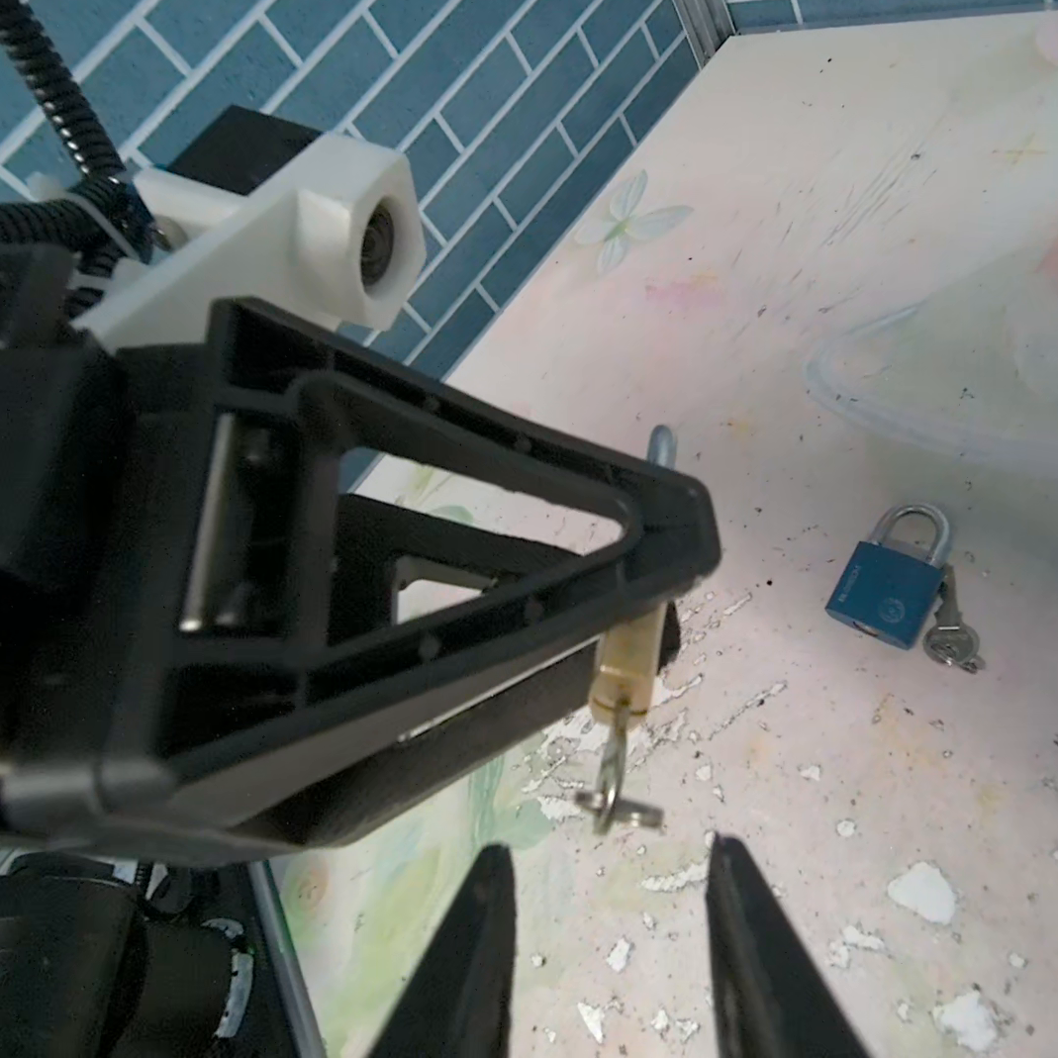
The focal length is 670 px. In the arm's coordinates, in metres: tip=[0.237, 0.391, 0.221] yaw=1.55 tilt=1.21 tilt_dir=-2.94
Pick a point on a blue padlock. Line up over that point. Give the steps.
Blue padlock: at (884, 598)
Where the gripper would land: (890, 987)
Offset right in the image ~ 0.034 m
Offset up in the image ~ 0.128 m
Image right, in the arm's axes = (cos(yaw), sin(yaw)) = (cos(1.55), sin(1.55)) = (0.021, 1.000)
Image up, in the arm's axes = (-sin(yaw), cos(yaw)) = (-1.000, 0.021)
Move = offset right * image right + offset up * image up = 0.034 * (0.021, 1.000) + 0.128 * (-1.000, 0.021) = (-0.127, 0.037) m
Goal = tip + move = (0.237, 0.391) + (-0.127, 0.037) = (0.110, 0.428) m
Length of the move = sqrt((-0.127)**2 + 0.037**2) = 0.132 m
Lined up to begin with (within 0.02 m)? 0.132 >= 0.02, so no
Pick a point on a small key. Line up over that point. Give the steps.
Small key: at (950, 643)
Where the gripper would land: (890, 987)
Offset right in the image ~ 0.054 m
Offset up in the image ~ 0.108 m
Image right, in the arm's axes = (cos(yaw), sin(yaw)) = (cos(1.55), sin(1.55)) = (0.021, 1.000)
Image up, in the arm's axes = (-sin(yaw), cos(yaw)) = (-1.000, 0.021)
Move = offset right * image right + offset up * image up = 0.054 * (0.021, 1.000) + 0.108 * (-1.000, 0.021) = (-0.107, 0.056) m
Goal = tip + move = (0.237, 0.391) + (-0.107, 0.056) = (0.130, 0.447) m
Length of the move = sqrt((-0.107)**2 + 0.056**2) = 0.121 m
Lined up to begin with (within 0.02 m)? 0.121 >= 0.02, so no
